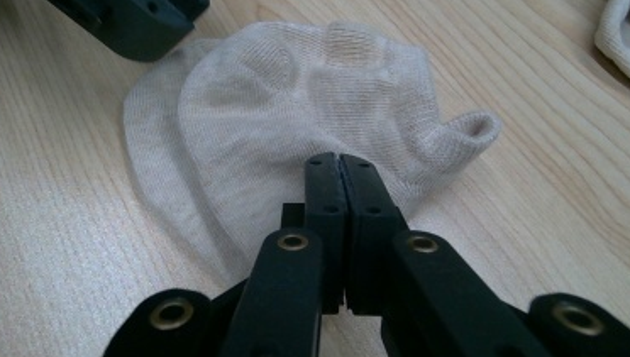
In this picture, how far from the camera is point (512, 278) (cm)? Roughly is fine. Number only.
11
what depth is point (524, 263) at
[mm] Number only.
115
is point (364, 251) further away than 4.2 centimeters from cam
Yes
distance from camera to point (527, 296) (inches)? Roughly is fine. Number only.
4
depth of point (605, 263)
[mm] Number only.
118
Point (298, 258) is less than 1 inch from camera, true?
No
